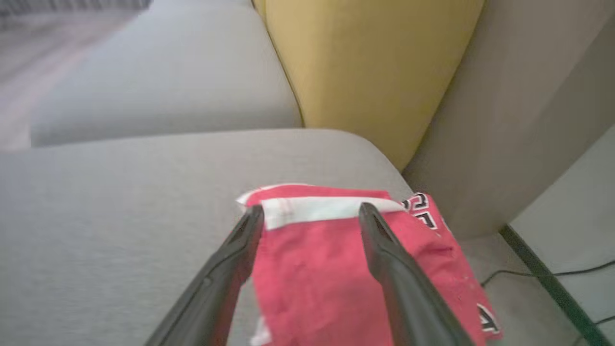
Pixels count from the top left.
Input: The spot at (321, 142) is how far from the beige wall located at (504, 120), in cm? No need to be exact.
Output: Best guess: 38cm.
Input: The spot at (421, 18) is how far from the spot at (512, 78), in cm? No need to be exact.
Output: Best guess: 21cm.
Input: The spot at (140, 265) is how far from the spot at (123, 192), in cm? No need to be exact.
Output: Best guess: 11cm.
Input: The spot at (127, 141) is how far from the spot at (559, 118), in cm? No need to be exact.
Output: Best guess: 75cm.
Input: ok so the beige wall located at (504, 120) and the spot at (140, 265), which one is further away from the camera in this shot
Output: My answer is the beige wall located at (504, 120).
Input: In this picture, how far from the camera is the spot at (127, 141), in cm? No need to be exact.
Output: The camera is 36cm from the spot at (127, 141).
